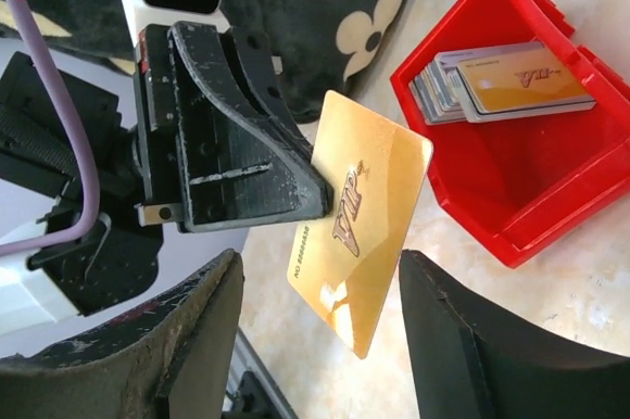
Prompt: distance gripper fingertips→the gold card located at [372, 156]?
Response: 3.6 centimetres

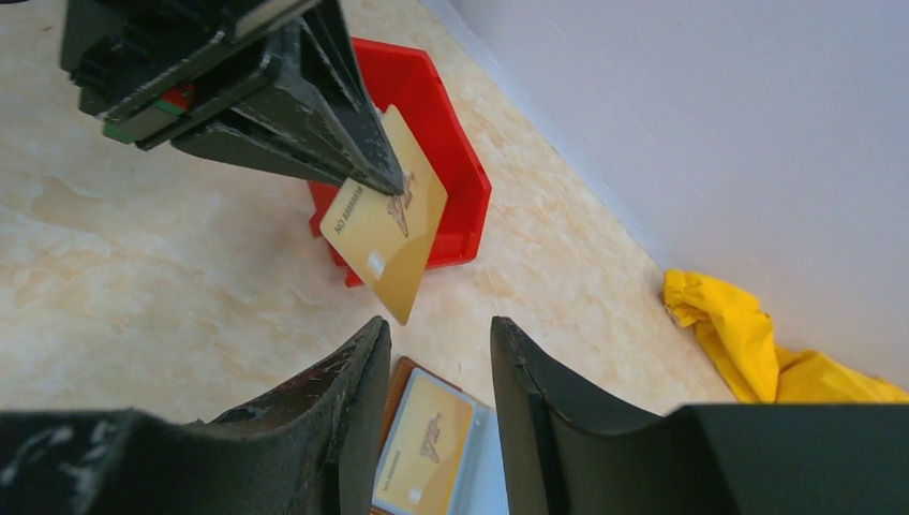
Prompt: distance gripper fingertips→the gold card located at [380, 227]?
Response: 5.0 centimetres

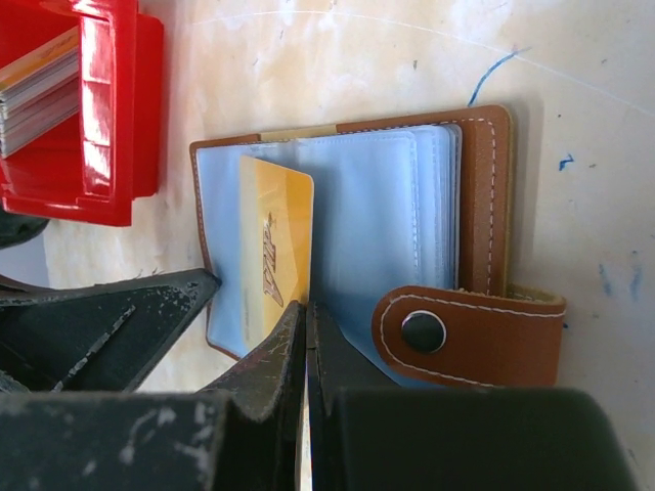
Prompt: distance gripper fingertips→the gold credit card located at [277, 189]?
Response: 4.2 centimetres

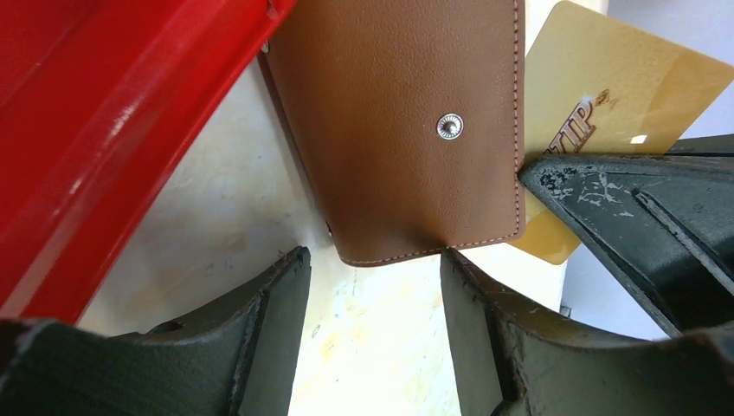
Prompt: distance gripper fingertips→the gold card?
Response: 10.1 centimetres

